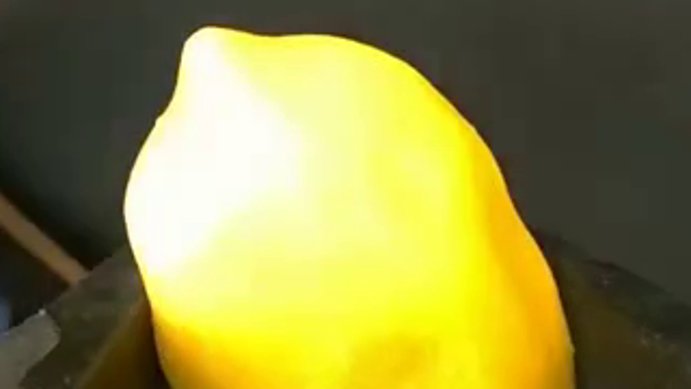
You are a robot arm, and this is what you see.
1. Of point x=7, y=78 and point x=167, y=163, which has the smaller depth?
point x=167, y=163
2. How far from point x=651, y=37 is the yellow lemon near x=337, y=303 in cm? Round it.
11 centimeters
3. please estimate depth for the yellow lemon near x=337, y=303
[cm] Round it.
8 centimeters
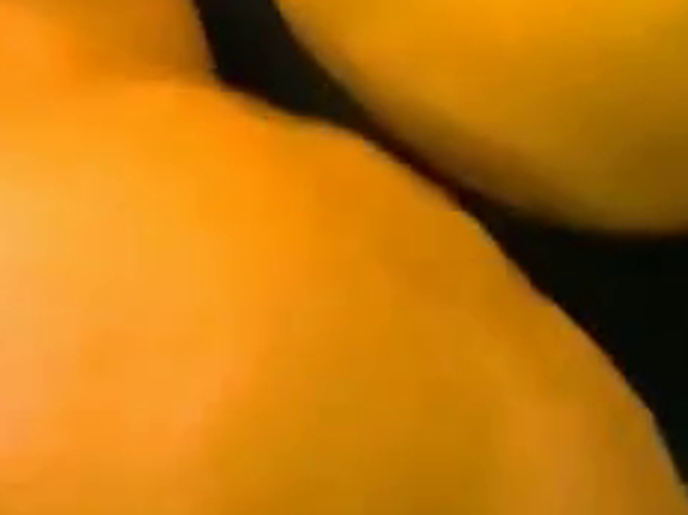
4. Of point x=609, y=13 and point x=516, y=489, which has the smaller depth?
point x=516, y=489
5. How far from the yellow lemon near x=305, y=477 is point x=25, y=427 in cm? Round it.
2 centimeters
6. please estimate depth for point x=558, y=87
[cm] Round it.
10 centimeters
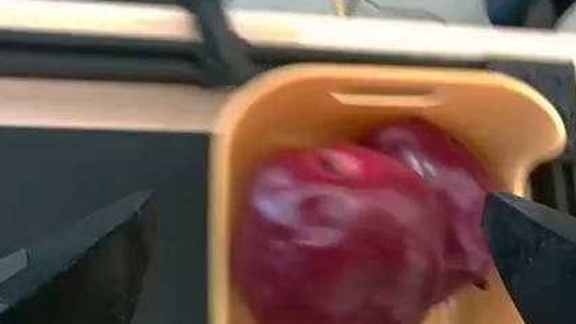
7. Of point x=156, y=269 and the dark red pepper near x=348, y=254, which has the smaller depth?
the dark red pepper near x=348, y=254
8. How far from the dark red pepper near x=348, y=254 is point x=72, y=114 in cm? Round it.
17 centimeters
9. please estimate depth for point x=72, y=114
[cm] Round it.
25 centimeters
